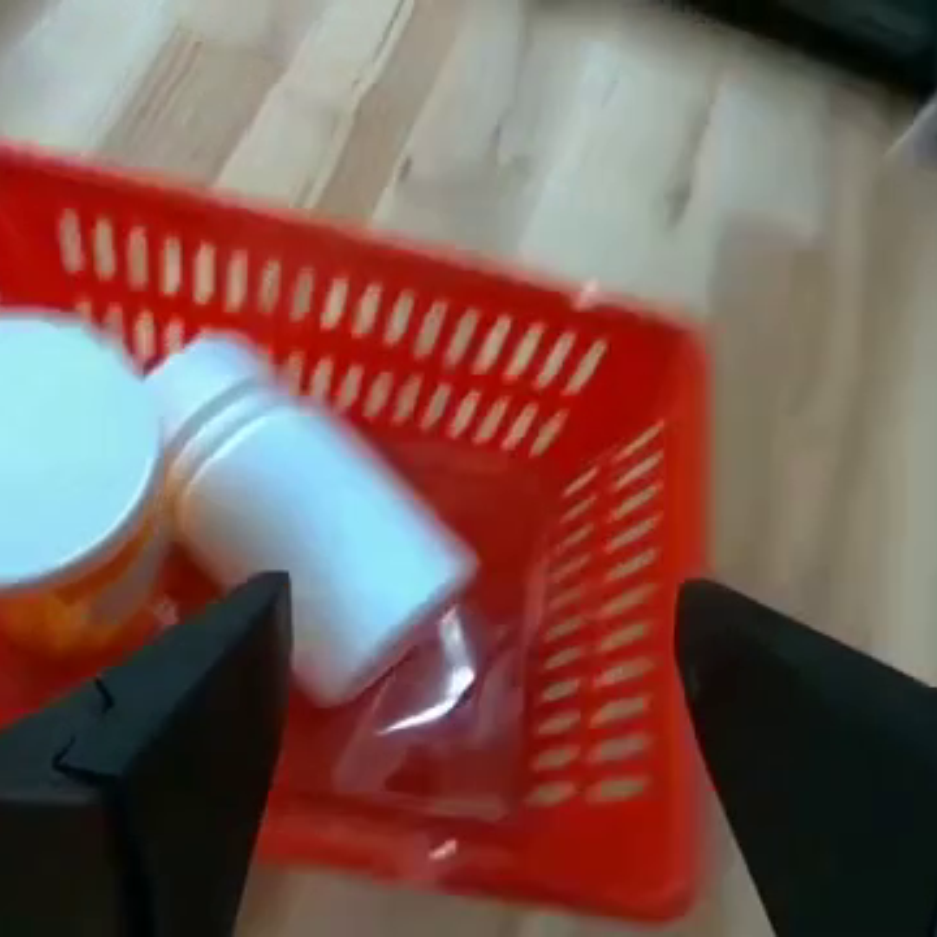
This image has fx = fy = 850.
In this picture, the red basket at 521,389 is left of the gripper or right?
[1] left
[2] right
[2]
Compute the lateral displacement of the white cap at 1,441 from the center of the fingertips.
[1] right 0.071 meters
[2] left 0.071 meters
[2]
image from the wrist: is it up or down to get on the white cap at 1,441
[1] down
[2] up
[2]
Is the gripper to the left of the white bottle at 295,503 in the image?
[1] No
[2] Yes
[1]
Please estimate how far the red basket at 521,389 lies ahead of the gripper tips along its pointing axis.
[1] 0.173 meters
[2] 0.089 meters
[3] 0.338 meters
[2]
